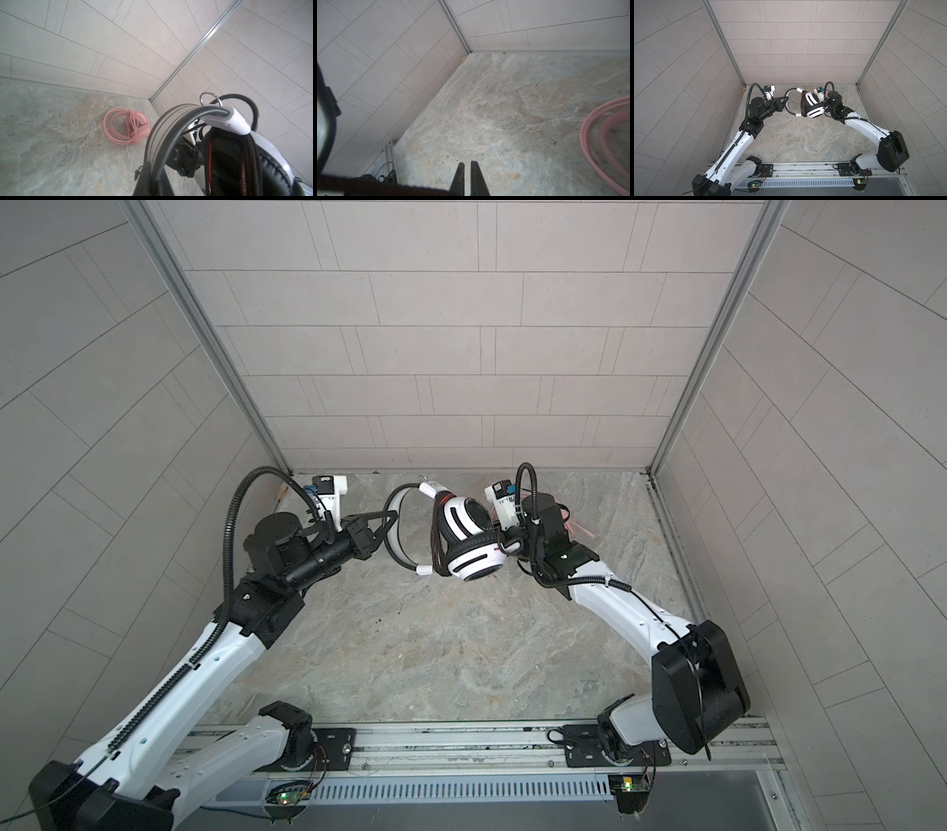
Distance of the pink headphones at (125,127) from the lens?
A) 58.5 centimeters
B) 31.3 centimeters
C) 109.4 centimeters
Answer:
A
So is point (110,71) further from the camera than 25 centimeters, would you say?
A) Yes
B) No
Answer:
A
I want to know how far the pink headphones at (125,127) is from point (110,136).
A) 5.8 centimeters
B) 1.2 centimeters
C) 12.8 centimeters
D) 2.7 centimeters
Answer:
C
How far is point (120,9) from where the picture was taken?
A) 40.7 centimeters
B) 76.8 centimeters
C) 145.0 centimeters
D) 273.7 centimeters
Answer:
A
How far is point (120,9) from point (90,59)?
A) 42.8 centimeters
B) 22.8 centimeters
Answer:
B
